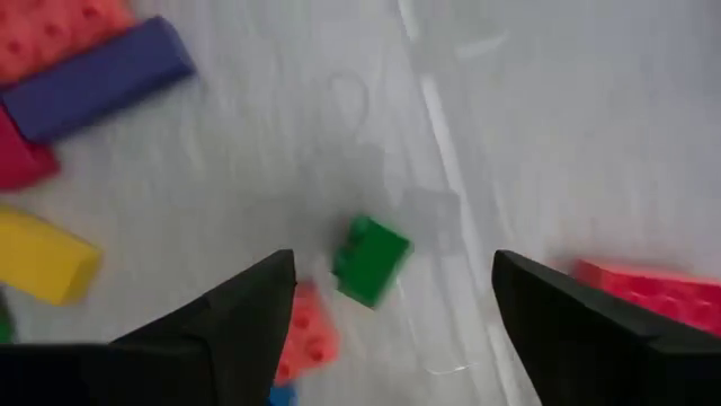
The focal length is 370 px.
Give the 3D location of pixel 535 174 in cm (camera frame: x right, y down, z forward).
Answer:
(8.6, -1.5, 17.8)

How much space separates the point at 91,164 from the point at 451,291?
185mm

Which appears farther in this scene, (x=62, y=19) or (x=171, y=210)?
(x=171, y=210)

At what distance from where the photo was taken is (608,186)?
18.0 centimetres

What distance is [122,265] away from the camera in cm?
17.8

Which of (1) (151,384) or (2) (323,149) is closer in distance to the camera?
(1) (151,384)

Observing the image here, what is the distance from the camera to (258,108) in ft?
0.566

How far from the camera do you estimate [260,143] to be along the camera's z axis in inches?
6.86

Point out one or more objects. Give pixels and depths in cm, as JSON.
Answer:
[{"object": "small green block", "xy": [371, 259], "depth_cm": 14.7}]

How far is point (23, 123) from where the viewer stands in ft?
0.511

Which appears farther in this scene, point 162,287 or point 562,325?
point 162,287

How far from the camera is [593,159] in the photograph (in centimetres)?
17.8

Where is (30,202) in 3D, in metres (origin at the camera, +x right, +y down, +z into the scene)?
(-0.158, -0.001, 0.174)

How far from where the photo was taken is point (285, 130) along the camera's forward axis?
17.4cm

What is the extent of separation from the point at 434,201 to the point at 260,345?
120mm

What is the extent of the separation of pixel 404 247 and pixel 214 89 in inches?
4.51

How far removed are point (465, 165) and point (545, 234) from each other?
0.053 metres

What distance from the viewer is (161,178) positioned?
175 millimetres
